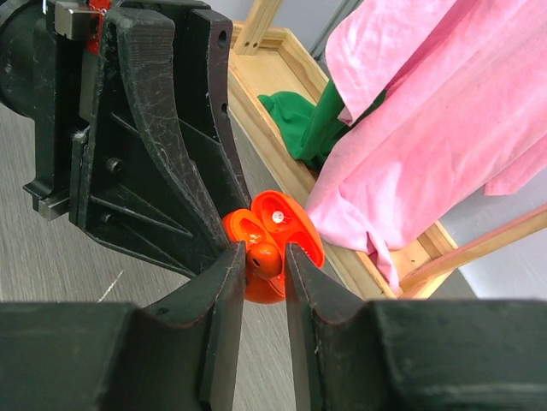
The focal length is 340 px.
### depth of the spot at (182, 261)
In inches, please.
6.3 inches, roughly.

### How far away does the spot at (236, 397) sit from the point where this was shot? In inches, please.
Looks like 12.8 inches.

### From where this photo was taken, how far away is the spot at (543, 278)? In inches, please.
Estimated at 22.0 inches.

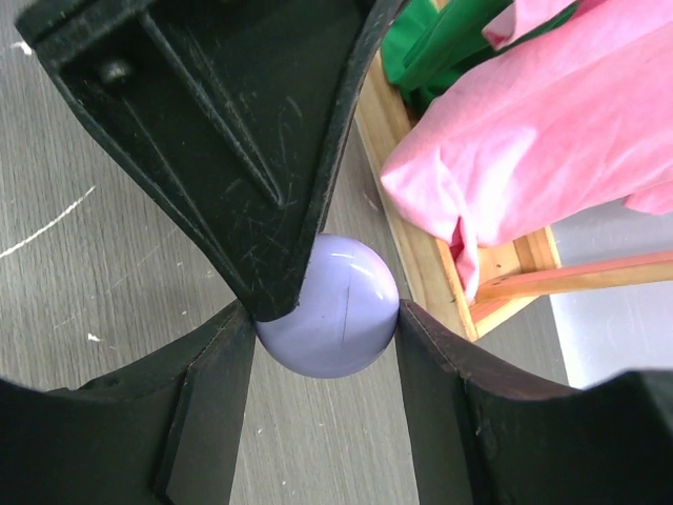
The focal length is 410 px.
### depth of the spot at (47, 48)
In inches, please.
3.0 inches, roughly.

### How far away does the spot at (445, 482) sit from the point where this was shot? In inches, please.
Looks like 3.3 inches.

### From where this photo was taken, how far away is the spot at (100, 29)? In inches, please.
Estimated at 2.9 inches.

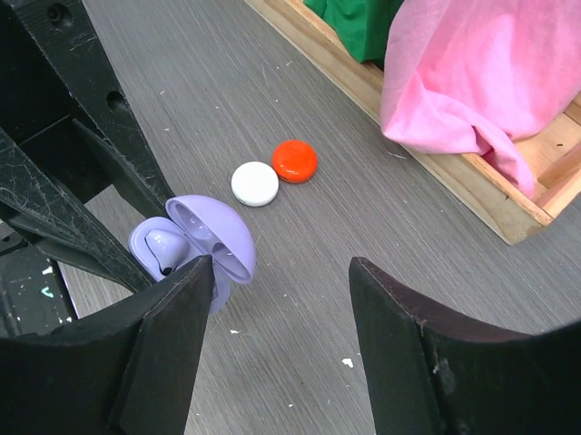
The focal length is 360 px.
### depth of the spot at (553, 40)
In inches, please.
13.8 inches, roughly.

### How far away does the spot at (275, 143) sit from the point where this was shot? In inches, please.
Looks like 16.2 inches.

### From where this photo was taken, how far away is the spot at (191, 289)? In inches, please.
Estimated at 4.7 inches.

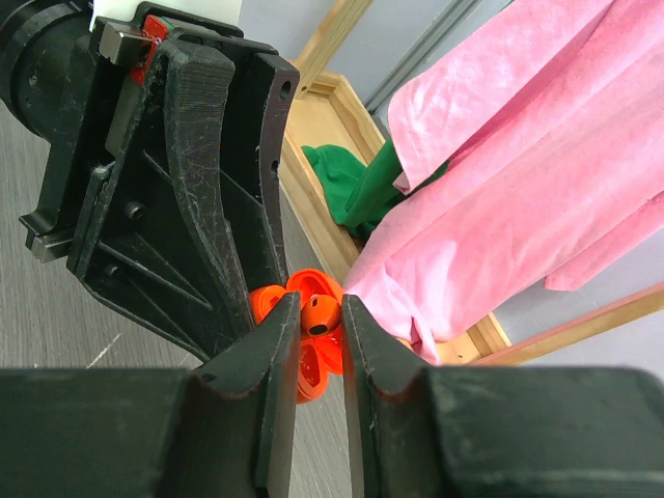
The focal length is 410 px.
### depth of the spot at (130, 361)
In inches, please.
12.9 inches, roughly.

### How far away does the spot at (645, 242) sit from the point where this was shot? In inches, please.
Looks like 21.6 inches.

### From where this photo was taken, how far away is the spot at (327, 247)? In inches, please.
Estimated at 20.2 inches.

